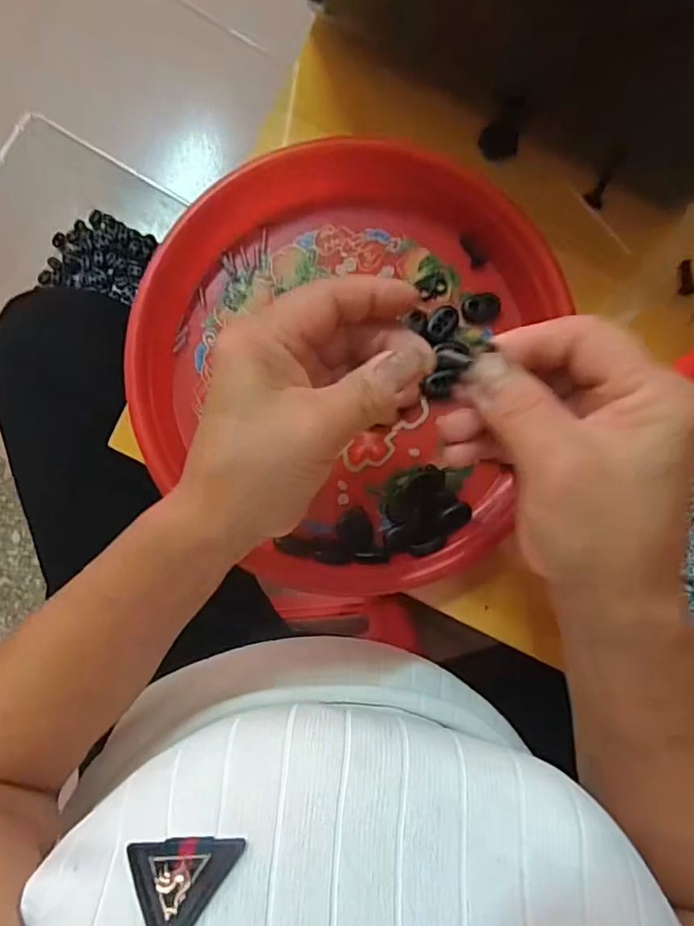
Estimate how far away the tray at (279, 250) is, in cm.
31.2
